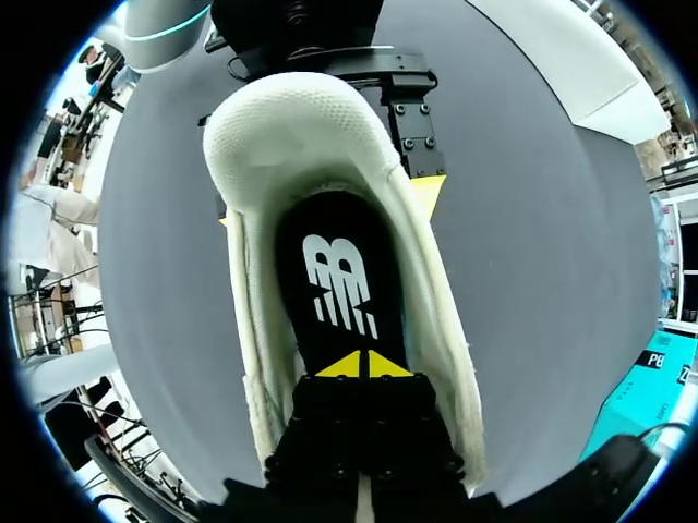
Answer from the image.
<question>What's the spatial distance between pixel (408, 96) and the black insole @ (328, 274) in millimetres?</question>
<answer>104 millimeters</answer>
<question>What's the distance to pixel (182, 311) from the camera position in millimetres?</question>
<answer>152 millimeters</answer>
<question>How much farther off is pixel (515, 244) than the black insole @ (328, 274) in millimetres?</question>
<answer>42 millimeters</answer>
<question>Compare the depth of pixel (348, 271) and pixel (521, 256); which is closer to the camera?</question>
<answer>pixel (348, 271)</answer>
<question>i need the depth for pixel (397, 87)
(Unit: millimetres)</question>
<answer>88 millimeters</answer>
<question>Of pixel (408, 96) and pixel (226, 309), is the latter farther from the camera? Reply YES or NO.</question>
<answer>YES</answer>
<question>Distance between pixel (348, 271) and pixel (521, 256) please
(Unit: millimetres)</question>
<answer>140 millimeters</answer>
